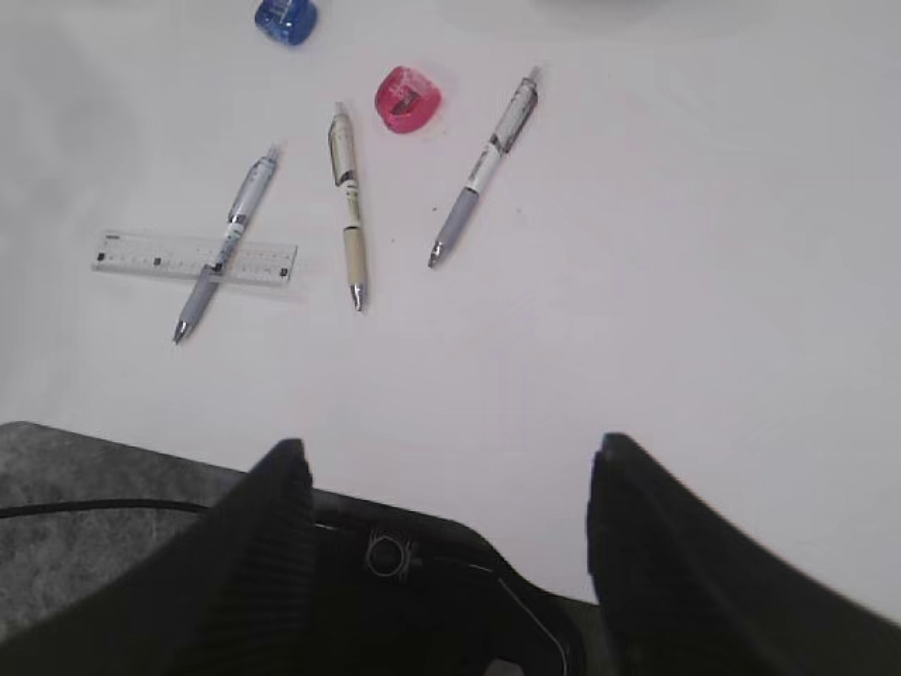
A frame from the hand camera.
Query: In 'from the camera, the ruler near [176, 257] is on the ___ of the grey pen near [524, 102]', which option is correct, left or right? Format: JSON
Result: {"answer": "left"}
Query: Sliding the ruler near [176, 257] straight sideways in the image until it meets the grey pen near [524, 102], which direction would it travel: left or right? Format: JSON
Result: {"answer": "right"}
